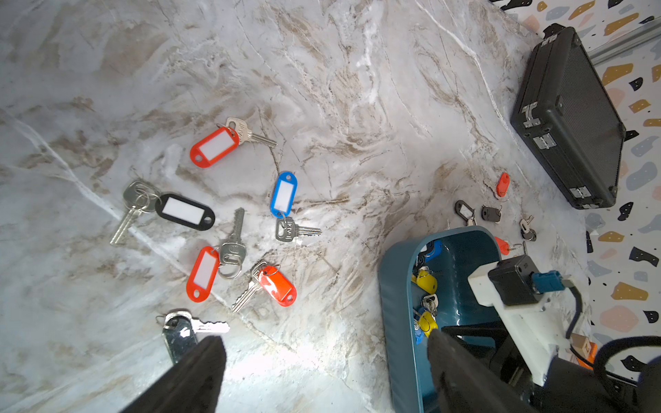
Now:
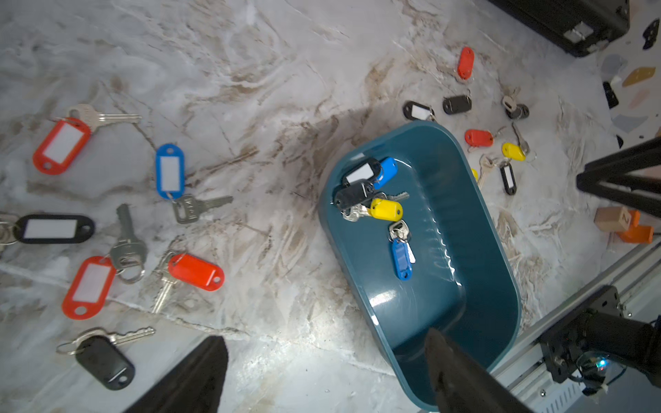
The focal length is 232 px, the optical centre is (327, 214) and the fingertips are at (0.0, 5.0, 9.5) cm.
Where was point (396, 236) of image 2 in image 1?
[428, 306]
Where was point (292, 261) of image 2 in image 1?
[348, 301]
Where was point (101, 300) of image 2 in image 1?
[209, 288]
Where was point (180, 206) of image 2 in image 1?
[282, 225]
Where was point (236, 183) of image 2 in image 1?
[326, 221]
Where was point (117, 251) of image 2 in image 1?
[225, 247]
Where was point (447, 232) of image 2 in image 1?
[465, 315]
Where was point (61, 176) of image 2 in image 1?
[204, 170]
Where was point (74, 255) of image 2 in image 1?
[190, 238]
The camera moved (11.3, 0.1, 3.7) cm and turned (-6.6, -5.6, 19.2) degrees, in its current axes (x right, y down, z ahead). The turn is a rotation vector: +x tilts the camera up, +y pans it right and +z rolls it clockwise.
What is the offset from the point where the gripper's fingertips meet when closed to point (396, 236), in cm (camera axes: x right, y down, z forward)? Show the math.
Match in image 1: (428, 306)
Lens distortion: small
With the camera's turn undone = (428, 306) rotated by (6.6, 5.6, -19.2) degrees = (474, 238)
Shift in x = 474 - 396 = 78 px
Pixels from centre = 474 - 327 = 147 px
Depth = (focal length * move right - pixels from centre * move ahead) / shift = (232 * 11.3 - 147 * 3.7) / 78 = (2621.6 - 543.9) / 78 = 2077.7 / 78 = 26.6 cm
Right of the camera = (x - centre x) * depth / focal length = (396 - 327) * 26.6 / 232 = 7.9 cm
Down from the camera = (y - centre y) * depth / focal length = (236 - 214) * 26.6 / 232 = 2.5 cm
Offset = (right, down, depth) - fingertips = (7.9, 2.5, 26.6) - (0.0, 5.0, 9.5) = (7.9, -2.5, 17.1) cm
Between the fingers? no
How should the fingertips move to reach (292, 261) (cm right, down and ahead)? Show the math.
Match in image 1: (348, 301)
Lens distortion: small
With the camera's turn undone = (348, 301) rotated by (6.6, 5.6, -19.2) degrees = (393, 258)
Shift in x = 393 - 292 = 101 px
Pixels from centre = 393 - 327 = 66 px
Depth = (focal length * move right - pixels from centre * move ahead) / shift = (232 * 11.3 - 66 * 3.7) / 101 = (2621.6 - 244.2) / 101 = 2377.4 / 101 = 23.5 cm
Right of the camera ~ -3.5 cm
Down from the camera ~ 4.5 cm
Offset = (right, down, depth) - fingertips = (-3.5, 4.5, 23.5) - (0.0, 5.0, 9.5) = (-3.5, -0.5, 14.0) cm
Between the fingers? no
